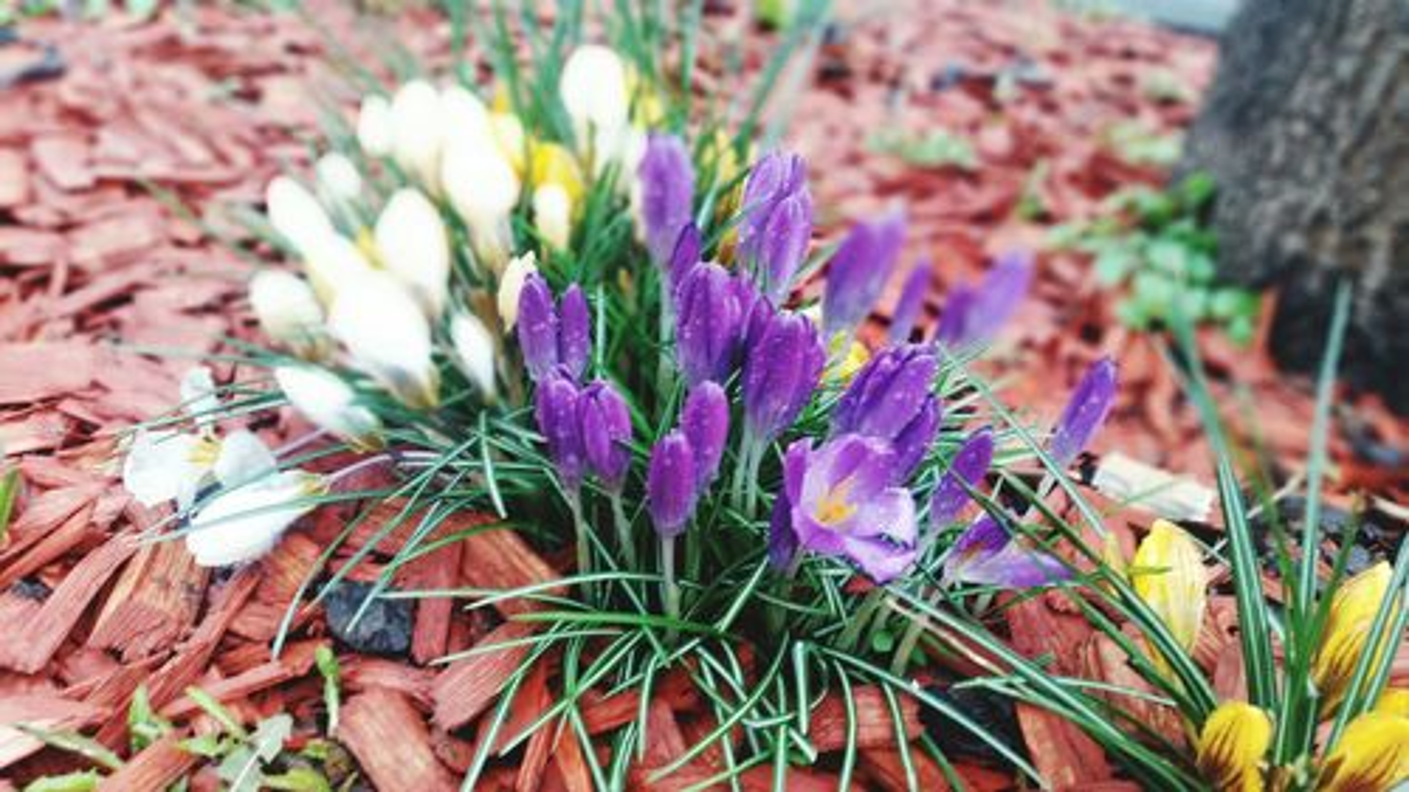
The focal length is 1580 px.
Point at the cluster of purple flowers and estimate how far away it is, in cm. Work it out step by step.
Location: (784, 384)
Edges: (531, 277), (1066, 463)
Apparent size = sqrt((1066 - 531)^2 + (463 - 277)^2) = 566 px
Real size: about 16.4 cm
Distance from the camera = focal length * real size / apparent size = 1580 * 16.4 / 566 = 45.8 cm
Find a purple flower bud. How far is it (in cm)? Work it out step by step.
Location: (781, 373)
Edges: (762, 441), (796, 314)
Apparent size = sqrt((796 - 762)^2 + (441 - 314)^2) = 131 px
Real size: about 3.8 cm
Distance from the camera = focal length * real size / apparent size = 1580 * 3.8 / 131 = 45.8 cm
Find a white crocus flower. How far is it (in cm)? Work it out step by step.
Location: (190, 466)
Edges: (122, 474), (271, 455)
Apparent size = sqrt((271 - 122)^2 + (474 - 455)^2) = 150 px
Real size: about 5.1 cm
Distance from the camera = focal length * real size / apparent size = 1580 * 5.1 / 150 = 53.7 cm
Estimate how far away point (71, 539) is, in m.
0.547
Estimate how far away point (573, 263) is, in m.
0.609
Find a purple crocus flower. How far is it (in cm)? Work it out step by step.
Location: (852, 505)
Edges: (798, 441), (905, 567)
Apparent size = sqrt((905 - 798)^2 + (567 - 441)^2) = 165 px
Real size: about 4.7 cm
Distance from the camera = focal length * real size / apparent size = 1580 * 4.7 / 165 = 45.0 cm
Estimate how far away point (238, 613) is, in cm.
53.2
